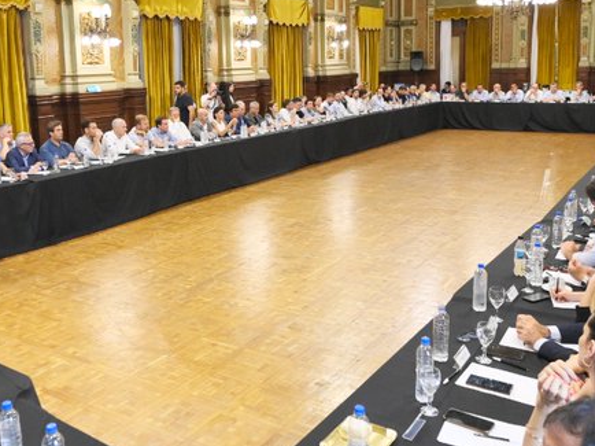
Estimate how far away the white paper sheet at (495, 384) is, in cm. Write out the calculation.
Edges: (461, 373), (536, 393)
True span: about 28.2 cm
Span in the image = sqrt((536 - 461)^2 + (393 - 373)^2) = 78 px
Focal length: about 670 px
Distance = focal length * true span / span in the image = 670 * 28.2 / 78 = 242.2 cm
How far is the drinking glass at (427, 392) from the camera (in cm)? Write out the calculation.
Edges: (429, 359), (427, 417)
True span: about 19.8 cm
Span in the image = sqrt((429 - 427)^2 + (417 - 359)^2) = 58 px
Distance = focal length * true span / span in the image = 670 * 19.8 / 58 = 228.7 cm
